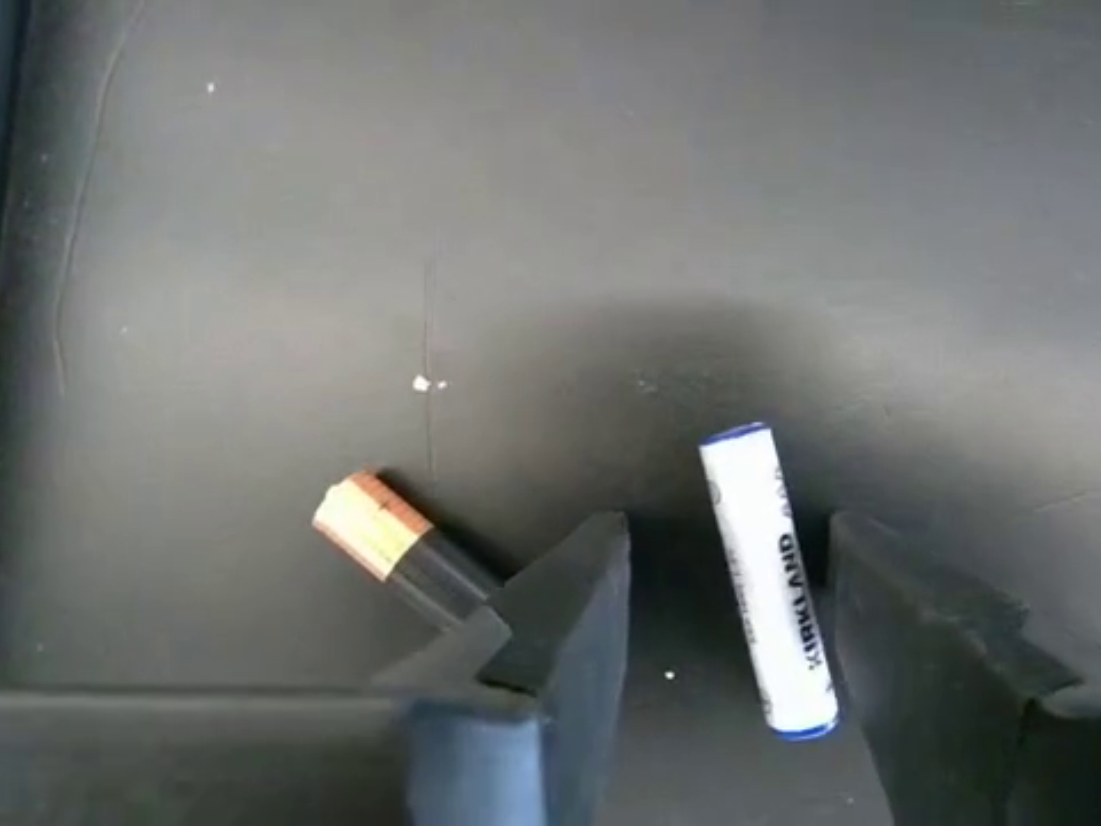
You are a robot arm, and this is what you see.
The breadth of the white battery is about 1.1 cm.
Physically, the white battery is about 4.6 cm in length.
